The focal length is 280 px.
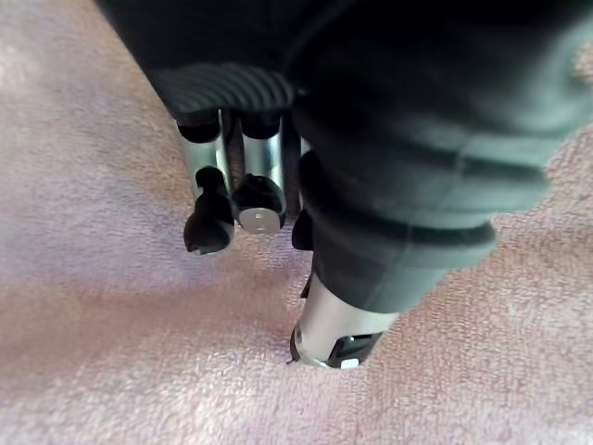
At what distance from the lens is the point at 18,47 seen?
13.6cm

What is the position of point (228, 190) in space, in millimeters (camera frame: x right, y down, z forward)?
(-35, -19, 129)

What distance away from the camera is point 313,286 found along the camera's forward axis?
92mm

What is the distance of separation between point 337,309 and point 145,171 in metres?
0.115

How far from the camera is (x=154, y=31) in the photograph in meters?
0.061

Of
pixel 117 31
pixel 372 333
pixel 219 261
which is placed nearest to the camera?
pixel 117 31

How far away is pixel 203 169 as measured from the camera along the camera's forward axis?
12.8cm

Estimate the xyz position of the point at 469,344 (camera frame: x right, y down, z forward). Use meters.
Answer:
(0.072, 0.049, 0.124)

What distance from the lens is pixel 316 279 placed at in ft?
0.291

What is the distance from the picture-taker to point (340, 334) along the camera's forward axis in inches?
3.63

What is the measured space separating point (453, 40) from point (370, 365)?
0.123m

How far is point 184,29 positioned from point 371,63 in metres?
0.040

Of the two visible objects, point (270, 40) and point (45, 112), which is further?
point (45, 112)

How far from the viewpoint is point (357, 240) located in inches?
2.52

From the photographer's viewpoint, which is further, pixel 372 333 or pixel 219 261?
pixel 219 261

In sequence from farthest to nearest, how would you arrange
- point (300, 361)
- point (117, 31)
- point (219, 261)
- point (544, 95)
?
point (219, 261), point (300, 361), point (117, 31), point (544, 95)

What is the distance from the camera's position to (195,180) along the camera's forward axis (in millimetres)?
133

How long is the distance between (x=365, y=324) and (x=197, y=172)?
0.323 feet

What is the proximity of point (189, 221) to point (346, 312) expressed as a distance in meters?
0.077

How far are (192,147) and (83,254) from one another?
3.04 inches

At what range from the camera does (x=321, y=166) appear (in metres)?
0.064

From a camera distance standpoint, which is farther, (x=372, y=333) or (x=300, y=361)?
(x=300, y=361)

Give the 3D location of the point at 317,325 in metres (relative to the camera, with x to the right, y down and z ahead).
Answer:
(0.004, 0.032, 0.096)
